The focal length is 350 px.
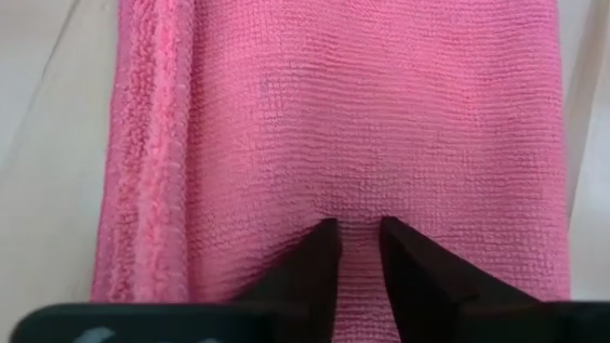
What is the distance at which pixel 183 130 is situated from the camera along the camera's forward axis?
92mm

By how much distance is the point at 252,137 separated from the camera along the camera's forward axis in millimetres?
94

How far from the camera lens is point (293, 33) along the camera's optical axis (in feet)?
0.323

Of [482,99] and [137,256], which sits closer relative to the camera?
[137,256]

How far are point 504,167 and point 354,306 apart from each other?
0.062 metres

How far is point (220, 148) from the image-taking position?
0.312ft

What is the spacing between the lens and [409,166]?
102 millimetres

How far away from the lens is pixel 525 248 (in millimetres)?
100

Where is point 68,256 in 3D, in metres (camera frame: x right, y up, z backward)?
(-0.064, -0.023, -0.098)

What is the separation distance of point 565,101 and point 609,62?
0.076 ft

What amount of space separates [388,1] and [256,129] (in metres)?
0.059

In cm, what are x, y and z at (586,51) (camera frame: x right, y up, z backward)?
(9.6, 4.1, -11.3)

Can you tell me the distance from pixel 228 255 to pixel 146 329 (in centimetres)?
5.5

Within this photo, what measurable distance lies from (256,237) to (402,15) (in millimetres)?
81

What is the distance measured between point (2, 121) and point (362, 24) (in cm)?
10.5

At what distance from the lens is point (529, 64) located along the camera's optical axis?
0.107 m

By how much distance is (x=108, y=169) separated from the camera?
8.9 centimetres

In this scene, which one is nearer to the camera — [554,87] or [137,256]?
[137,256]

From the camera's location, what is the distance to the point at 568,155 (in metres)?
0.110

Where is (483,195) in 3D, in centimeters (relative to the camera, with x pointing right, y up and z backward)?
(5.4, -0.7, -10.3)
